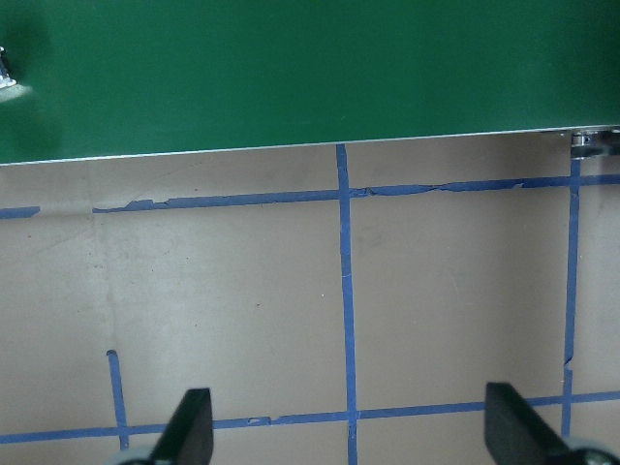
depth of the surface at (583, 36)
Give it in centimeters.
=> roughly 37.1 centimeters
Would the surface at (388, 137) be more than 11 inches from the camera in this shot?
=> yes
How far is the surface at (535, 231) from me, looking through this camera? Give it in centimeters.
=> roughly 46.9 centimeters
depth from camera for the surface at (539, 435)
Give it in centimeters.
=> roughly 11.2 centimeters
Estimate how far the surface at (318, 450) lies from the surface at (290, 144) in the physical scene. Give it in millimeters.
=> roughly 338 millimeters
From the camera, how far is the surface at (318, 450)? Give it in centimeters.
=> roughly 49.7 centimeters
